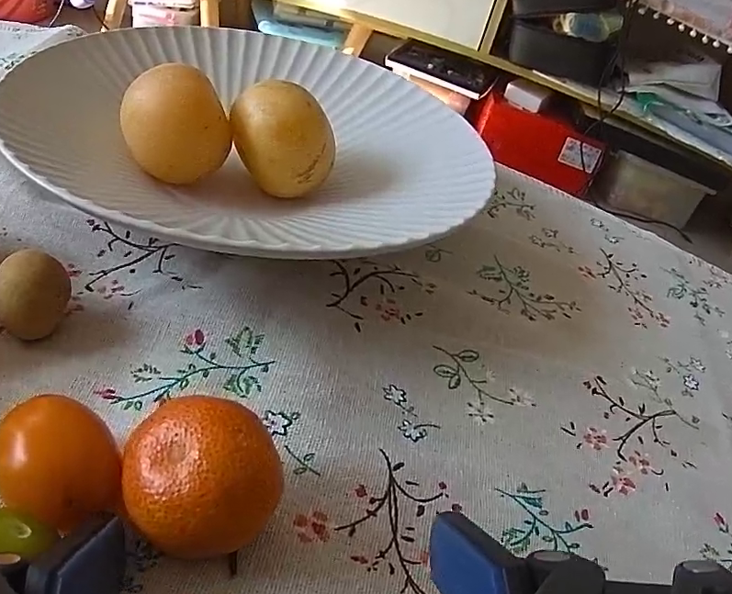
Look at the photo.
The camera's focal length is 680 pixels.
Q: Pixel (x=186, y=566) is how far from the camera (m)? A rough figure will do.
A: 0.15 m, roughly.
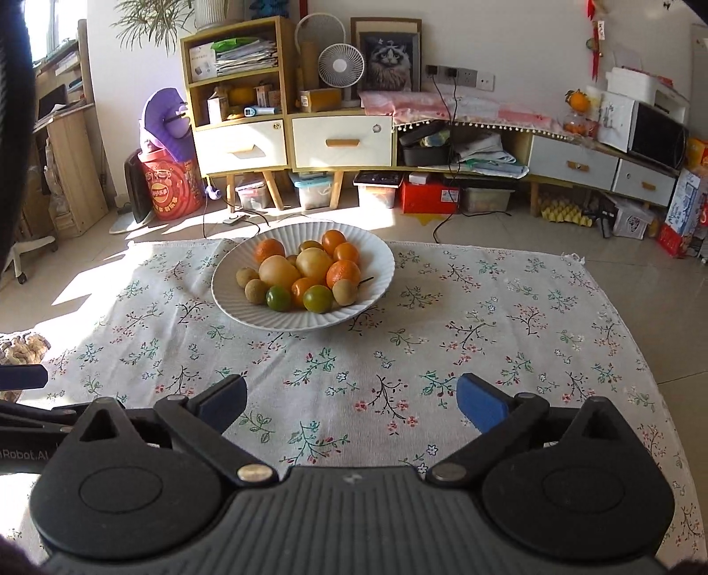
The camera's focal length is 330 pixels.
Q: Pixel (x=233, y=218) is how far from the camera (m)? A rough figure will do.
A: 1.25 m, roughly.
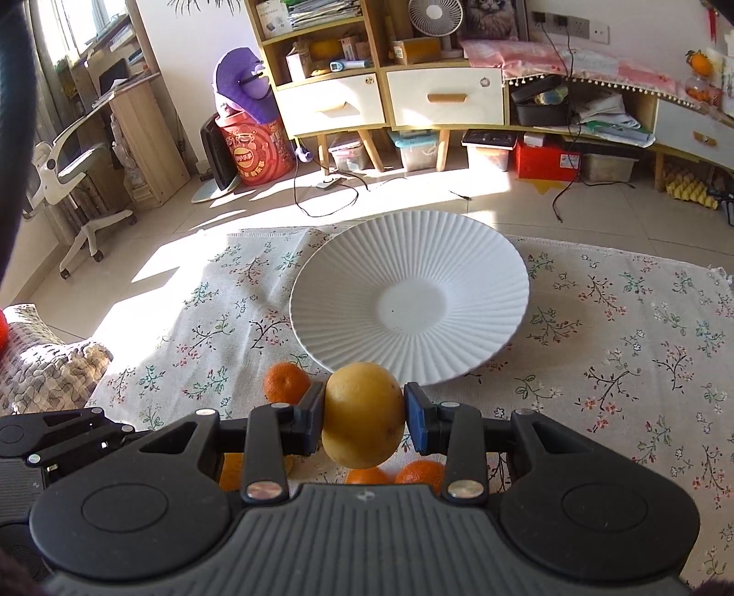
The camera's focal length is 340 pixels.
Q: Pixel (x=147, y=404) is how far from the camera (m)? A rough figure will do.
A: 0.29 m, roughly.
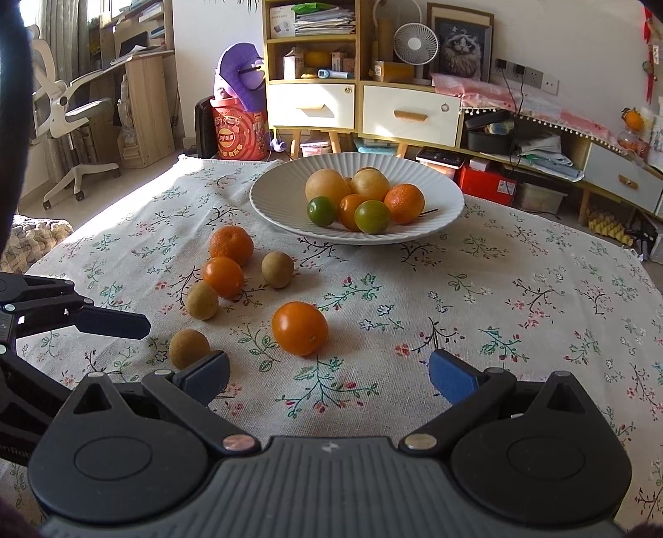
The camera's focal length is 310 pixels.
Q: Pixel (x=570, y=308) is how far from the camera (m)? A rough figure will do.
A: 0.21 m, roughly.
